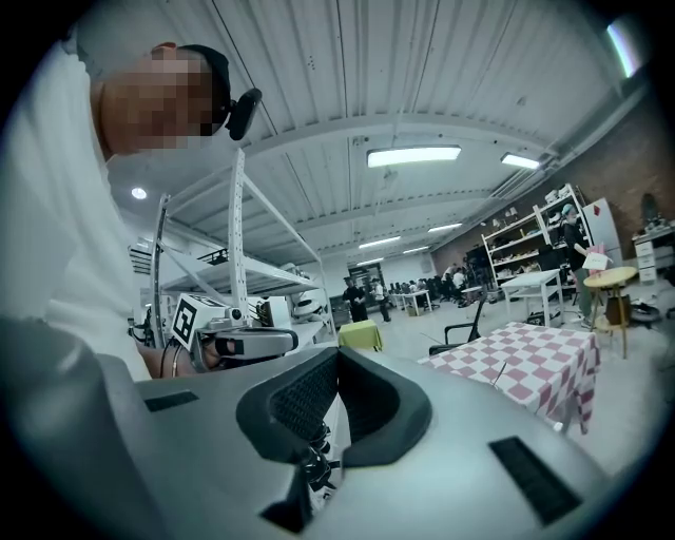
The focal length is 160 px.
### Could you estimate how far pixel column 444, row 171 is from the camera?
2.31 m

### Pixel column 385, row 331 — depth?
4.01 m

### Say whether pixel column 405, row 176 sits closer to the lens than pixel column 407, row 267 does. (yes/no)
yes

